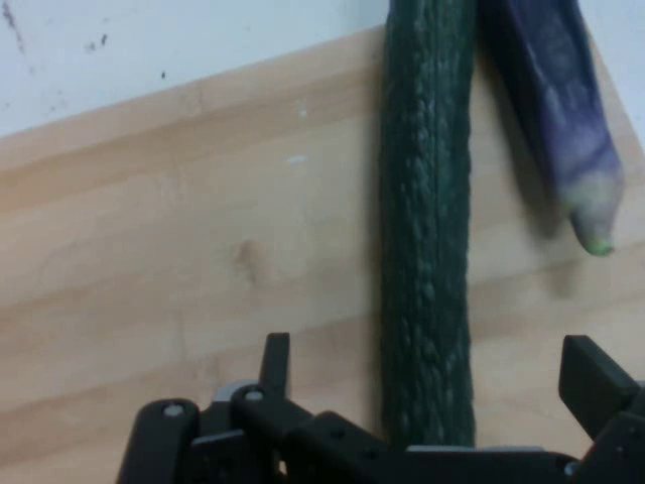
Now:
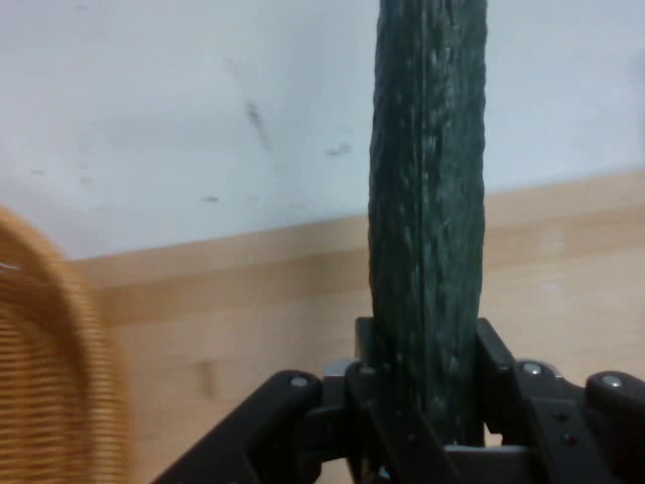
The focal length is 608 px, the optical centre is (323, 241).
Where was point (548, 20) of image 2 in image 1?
out of view
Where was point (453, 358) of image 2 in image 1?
moved
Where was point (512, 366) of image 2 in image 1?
on the gripper
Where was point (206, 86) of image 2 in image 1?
out of view
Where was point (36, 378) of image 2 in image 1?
out of view
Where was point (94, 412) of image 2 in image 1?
out of view
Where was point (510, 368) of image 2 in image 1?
on the gripper
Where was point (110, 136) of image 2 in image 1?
out of view
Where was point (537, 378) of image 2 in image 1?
on the gripper
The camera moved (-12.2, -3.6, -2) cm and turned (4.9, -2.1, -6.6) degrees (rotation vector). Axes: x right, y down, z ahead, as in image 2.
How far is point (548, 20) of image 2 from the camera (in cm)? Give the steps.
Match in image 1: out of view, so can't triangulate
Depth ≈ 37.1 cm
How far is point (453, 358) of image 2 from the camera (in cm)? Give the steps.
Match in image 1: it moved, so can't triangulate
Depth ≈ 15.0 cm
